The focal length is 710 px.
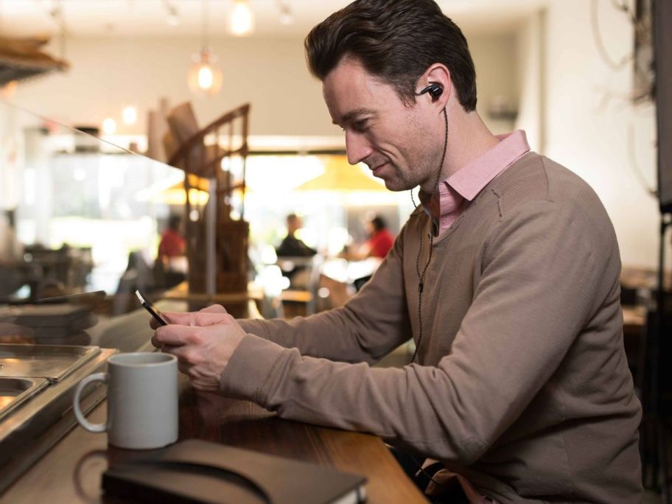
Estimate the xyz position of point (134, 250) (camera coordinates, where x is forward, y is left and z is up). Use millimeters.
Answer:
(2070, 585, 3)

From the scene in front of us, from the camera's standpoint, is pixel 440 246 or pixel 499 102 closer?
pixel 440 246

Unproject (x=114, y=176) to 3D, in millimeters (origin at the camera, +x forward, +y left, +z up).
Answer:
(1838, 570, 194)

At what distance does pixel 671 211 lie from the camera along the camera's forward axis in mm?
2031

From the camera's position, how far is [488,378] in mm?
780

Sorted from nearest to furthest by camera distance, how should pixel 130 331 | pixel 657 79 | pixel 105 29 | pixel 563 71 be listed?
1. pixel 130 331
2. pixel 657 79
3. pixel 563 71
4. pixel 105 29

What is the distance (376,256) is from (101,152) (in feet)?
19.2

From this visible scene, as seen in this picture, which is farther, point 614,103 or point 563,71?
point 563,71

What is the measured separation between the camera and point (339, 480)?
576 mm

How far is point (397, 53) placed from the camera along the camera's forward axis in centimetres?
107

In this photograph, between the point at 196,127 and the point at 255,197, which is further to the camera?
the point at 255,197

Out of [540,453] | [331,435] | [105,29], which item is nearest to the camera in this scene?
[331,435]

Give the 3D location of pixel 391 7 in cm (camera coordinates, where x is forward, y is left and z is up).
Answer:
(107, -8, 37)

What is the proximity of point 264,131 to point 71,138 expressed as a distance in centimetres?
686

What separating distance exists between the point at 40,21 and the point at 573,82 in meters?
5.67

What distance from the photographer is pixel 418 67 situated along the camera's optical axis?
1.09 m

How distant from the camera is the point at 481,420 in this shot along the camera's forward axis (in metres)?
0.77

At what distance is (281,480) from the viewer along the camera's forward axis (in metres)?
0.57

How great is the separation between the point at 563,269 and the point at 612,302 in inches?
6.8

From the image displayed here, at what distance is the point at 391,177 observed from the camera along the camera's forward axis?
3.82 ft

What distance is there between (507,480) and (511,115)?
8010 mm

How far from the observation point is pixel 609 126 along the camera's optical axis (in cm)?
550

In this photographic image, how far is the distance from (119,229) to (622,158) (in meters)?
4.27
